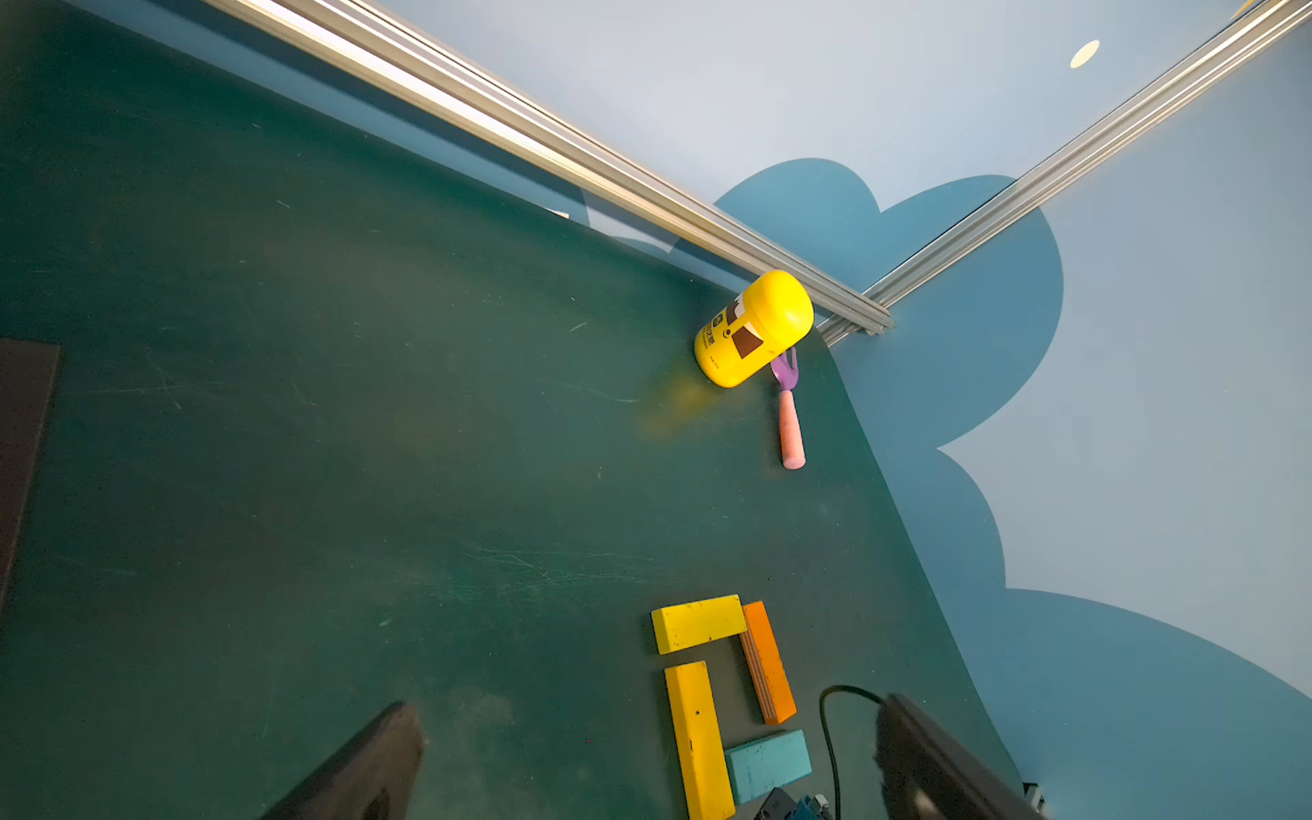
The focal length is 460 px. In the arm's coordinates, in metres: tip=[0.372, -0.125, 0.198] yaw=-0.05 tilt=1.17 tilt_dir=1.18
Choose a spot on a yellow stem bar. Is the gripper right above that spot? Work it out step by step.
Yellow stem bar: pixel (701, 761)
Going straight down, the gripper lands at: (407, 732)
Gap right in the image ~ 0.180 m
Gap up in the image ~ -0.011 m
Image right, in the arm's axes = (cos(yaw), sin(yaw)) = (cos(-0.05), sin(-0.05)) = (0.999, -0.050)
Image up, in the arm's axes = (-sin(yaw), cos(yaw)) = (0.050, 0.999)
Move = gap right * image right + gap up * image up = 0.180 * (0.999, -0.050) + (-0.011) * (0.050, 0.999) = (0.179, -0.020) m
Target = tip + move = (0.372, -0.125) + (0.179, -0.020) = (0.551, -0.145) m
Length of the move = sqrt(0.179**2 + (-0.020)**2) = 0.180 m
Lined up (within 0.02 m)? 0.180 >= 0.02, so no
